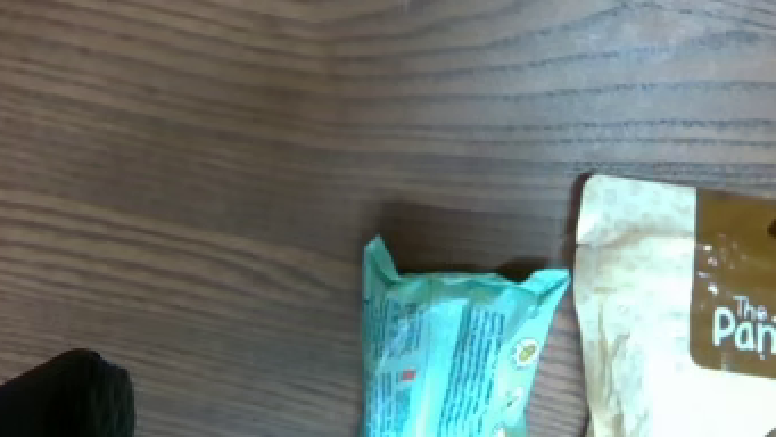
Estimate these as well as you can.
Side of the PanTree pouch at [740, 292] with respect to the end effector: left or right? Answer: right
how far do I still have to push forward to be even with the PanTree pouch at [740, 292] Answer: approximately 15.0 cm
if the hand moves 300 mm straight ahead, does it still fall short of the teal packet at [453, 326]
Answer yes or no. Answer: no
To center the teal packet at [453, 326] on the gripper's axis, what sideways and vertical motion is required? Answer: left: 0.7 cm; down: 10.8 cm
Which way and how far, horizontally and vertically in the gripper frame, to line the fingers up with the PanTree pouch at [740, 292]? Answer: right: 10.0 cm; down: 10.1 cm
